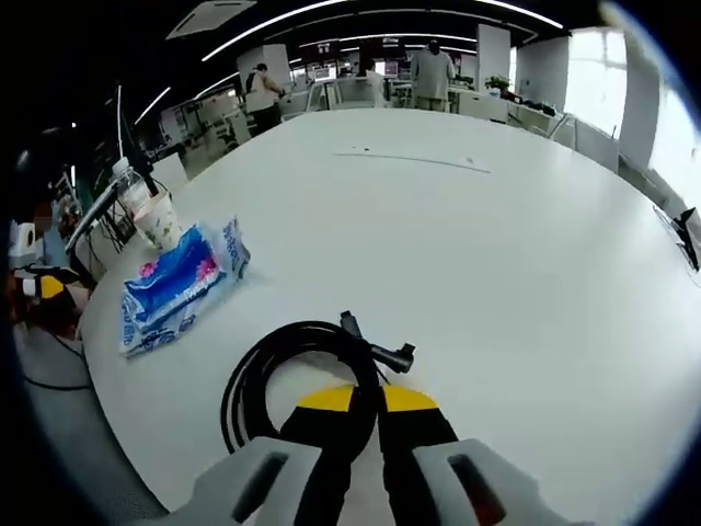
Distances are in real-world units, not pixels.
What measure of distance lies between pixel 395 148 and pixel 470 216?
0.25 meters

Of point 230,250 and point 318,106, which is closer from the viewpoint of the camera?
point 230,250

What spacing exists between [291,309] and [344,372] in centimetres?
7.0

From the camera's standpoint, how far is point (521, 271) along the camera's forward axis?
0.617ft

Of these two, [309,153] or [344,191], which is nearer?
[344,191]

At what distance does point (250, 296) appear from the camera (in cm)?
19.8

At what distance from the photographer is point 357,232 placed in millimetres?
242

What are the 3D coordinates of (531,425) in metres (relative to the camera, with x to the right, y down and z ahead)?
(0.117, 0.104, 0.101)

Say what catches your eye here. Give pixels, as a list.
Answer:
- cable (287,373)

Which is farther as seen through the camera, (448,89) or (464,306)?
(448,89)

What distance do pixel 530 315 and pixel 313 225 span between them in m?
0.24

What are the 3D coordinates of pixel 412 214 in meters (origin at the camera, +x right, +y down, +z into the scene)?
(0.058, -0.070, 0.256)

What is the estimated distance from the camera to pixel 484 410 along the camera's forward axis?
0.12 meters

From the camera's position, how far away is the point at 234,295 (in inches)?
7.87

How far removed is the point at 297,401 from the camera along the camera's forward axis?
13.5cm

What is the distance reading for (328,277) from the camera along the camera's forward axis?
0.20 metres

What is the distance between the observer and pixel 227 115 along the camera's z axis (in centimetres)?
269.1

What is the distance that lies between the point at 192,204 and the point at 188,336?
13.42 inches
